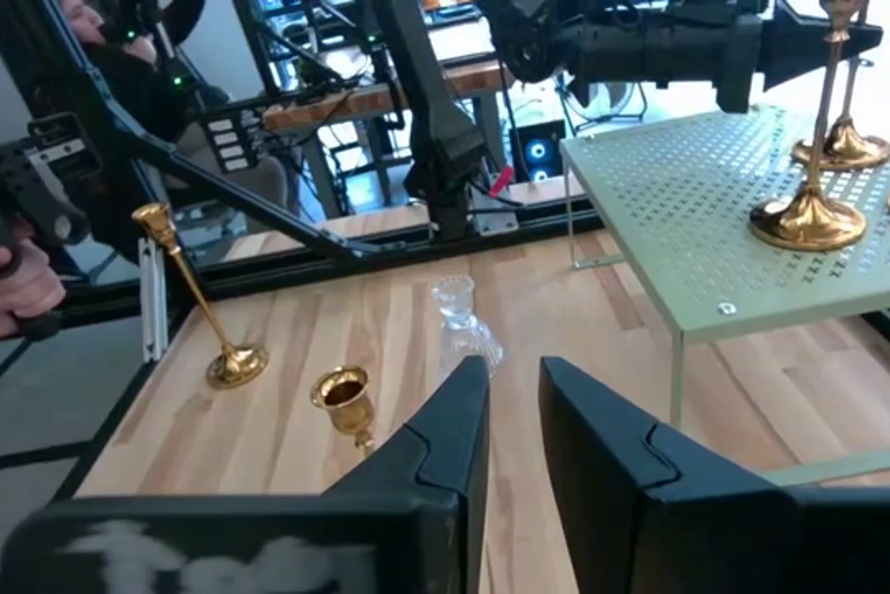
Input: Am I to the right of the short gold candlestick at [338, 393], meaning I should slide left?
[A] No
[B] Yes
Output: [B]
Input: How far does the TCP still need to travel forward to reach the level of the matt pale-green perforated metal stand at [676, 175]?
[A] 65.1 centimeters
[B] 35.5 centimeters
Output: [B]
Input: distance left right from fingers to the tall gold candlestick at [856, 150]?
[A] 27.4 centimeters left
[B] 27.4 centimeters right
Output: [B]
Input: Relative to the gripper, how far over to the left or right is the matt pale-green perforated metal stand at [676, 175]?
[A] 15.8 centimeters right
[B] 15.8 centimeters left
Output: [A]
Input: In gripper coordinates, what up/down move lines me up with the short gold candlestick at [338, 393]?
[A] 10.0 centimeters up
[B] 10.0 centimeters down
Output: [B]
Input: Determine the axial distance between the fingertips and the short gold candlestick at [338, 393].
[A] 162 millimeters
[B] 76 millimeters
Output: [A]
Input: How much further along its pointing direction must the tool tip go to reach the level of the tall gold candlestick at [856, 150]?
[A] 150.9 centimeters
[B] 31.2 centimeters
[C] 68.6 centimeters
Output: [B]
